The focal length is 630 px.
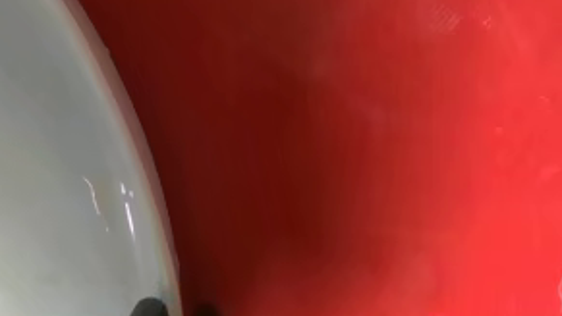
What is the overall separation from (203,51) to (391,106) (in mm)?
28

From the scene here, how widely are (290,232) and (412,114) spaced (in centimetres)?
2.5

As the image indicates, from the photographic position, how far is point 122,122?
0.318 ft

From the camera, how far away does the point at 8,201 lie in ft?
0.348

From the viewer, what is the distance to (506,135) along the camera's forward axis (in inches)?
3.51

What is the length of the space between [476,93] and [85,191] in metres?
0.061

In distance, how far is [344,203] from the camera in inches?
3.77

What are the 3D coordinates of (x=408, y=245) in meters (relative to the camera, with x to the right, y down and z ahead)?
(0.018, 0.012, 0.097)

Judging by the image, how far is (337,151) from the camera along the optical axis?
0.093 metres

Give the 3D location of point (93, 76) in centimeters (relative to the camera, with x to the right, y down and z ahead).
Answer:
(-2.9, -1.3, 9.5)

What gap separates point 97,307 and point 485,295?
0.204 feet

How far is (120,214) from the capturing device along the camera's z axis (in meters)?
0.102

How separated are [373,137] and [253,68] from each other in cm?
1.9

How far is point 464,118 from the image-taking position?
0.291ft

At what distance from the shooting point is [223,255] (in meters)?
0.101

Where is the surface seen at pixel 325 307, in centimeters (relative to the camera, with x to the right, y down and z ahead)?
(0.6, 2.3, 10.2)

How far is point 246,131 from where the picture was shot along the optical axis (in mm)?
94
